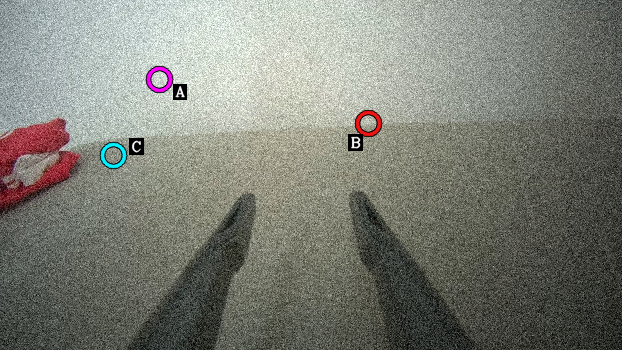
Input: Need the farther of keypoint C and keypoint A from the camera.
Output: keypoint A
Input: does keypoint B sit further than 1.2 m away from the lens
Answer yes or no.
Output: no
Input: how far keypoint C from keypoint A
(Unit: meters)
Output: around 0.255 m
